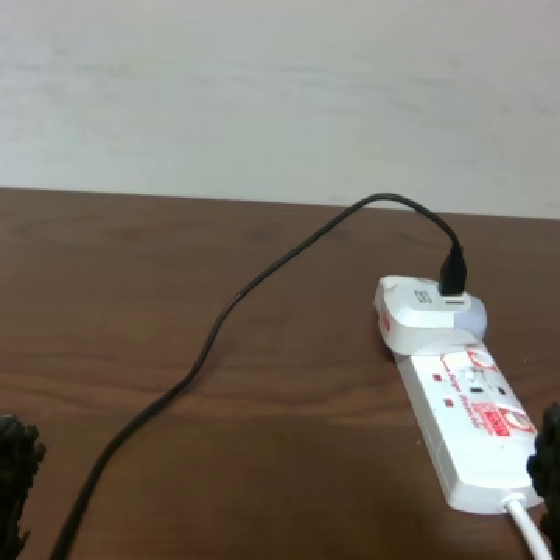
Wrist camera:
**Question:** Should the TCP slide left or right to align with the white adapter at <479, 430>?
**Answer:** Right

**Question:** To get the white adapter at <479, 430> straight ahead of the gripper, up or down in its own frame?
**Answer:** Down

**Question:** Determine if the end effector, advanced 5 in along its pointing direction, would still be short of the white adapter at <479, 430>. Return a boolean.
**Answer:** True

